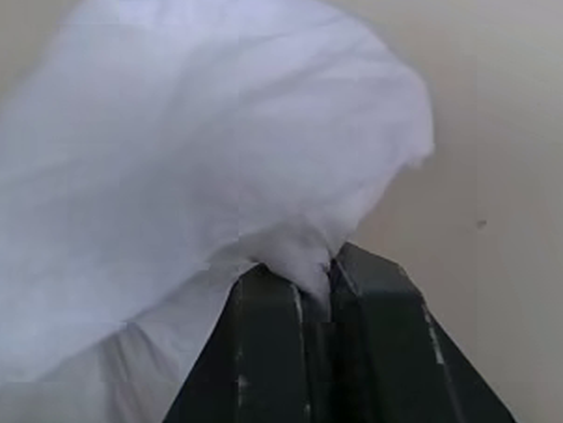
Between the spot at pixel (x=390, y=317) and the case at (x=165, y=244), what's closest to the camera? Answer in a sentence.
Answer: I can't find the case in this picture.
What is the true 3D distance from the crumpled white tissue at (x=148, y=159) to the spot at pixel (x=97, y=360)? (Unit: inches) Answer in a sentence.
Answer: The distance of the crumpled white tissue at (x=148, y=159) from the spot at pixel (x=97, y=360) is about 1.1 inches.
